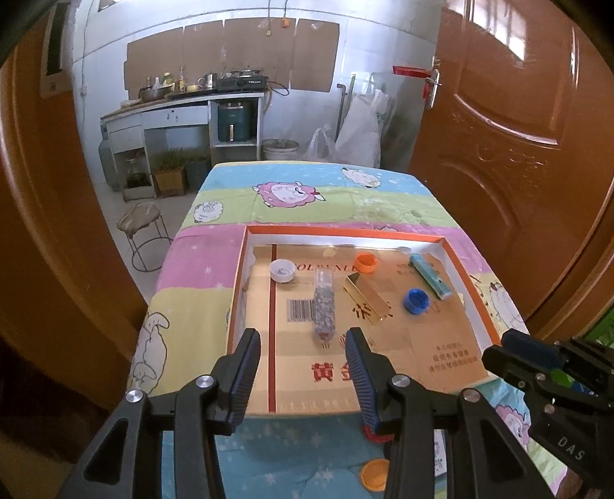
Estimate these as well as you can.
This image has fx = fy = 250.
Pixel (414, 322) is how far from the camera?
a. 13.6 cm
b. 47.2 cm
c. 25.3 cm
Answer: c. 25.3 cm
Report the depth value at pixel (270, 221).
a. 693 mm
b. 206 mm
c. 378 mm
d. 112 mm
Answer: c. 378 mm
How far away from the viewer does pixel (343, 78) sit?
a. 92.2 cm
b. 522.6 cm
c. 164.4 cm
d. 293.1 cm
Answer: c. 164.4 cm
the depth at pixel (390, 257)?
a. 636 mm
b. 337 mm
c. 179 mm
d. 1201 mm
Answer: b. 337 mm
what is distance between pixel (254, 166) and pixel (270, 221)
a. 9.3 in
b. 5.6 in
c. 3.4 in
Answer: a. 9.3 in
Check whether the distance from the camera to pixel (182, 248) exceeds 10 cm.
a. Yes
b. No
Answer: a. Yes
